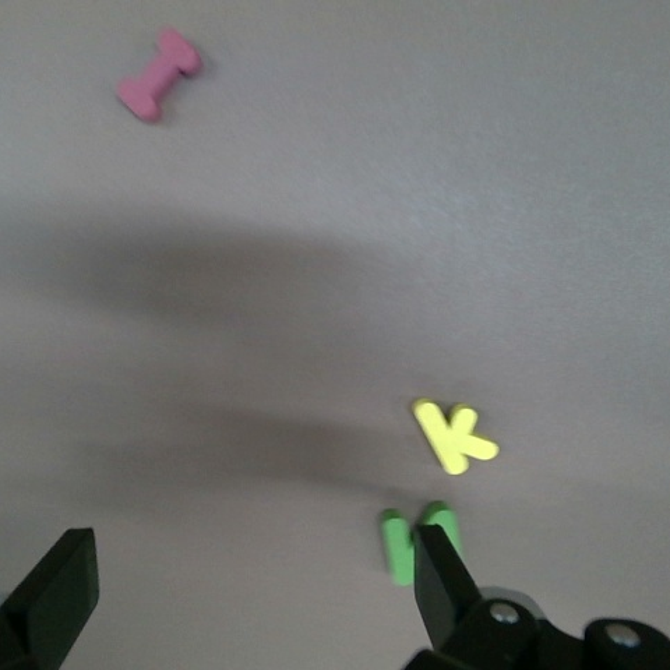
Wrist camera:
1. Along the viewing direction, how far away is the green letter seen at (399, 553)?
The camera is separated from the green letter seen at (399, 553) by 23 cm.
2. Work out whether, in its camera frame, the gripper shifts up or down to point straight at the green letter seen at (399, 553).
Aiming the end effector at the green letter seen at (399, 553) requires, in the camera image, a move down.
3. how far sideways is the green letter seen at (399, 553) from the tool tip
To line the gripper up with the green letter seen at (399, 553), it needs to move 6 cm to the right.
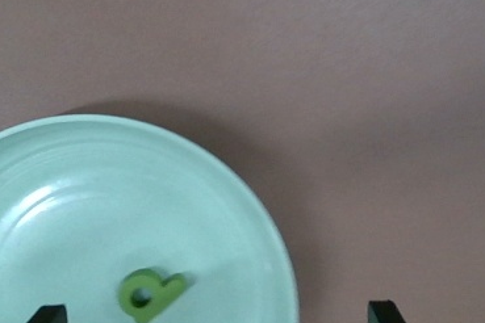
4. Along the viewing direction, how far away is the green letter seen at (150, 293)?
The camera is separated from the green letter seen at (150, 293) by 26 cm.
5. how far sideways is the green letter seen at (150, 293) from the tool tip
To line the gripper up with the green letter seen at (150, 293), it needs to move 4 cm to the left.
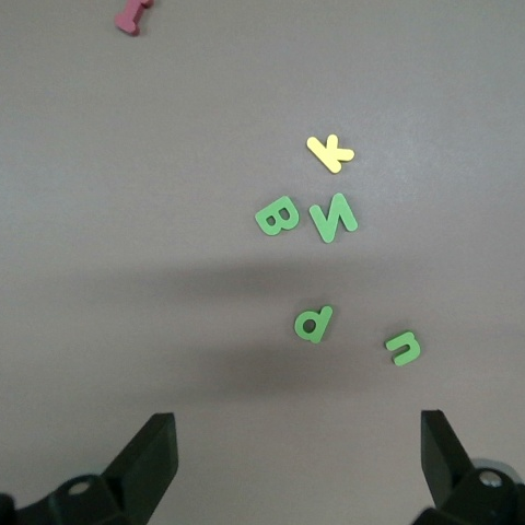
6. Along the viewing direction, how far away is the green letters seen at (323, 322)?
The camera is separated from the green letters seen at (323, 322) by 34 cm.
7. how far sideways is the green letters seen at (323, 322) from the tool tip
To line the gripper up with the green letters seen at (323, 322), it needs to move 1 cm to the right.
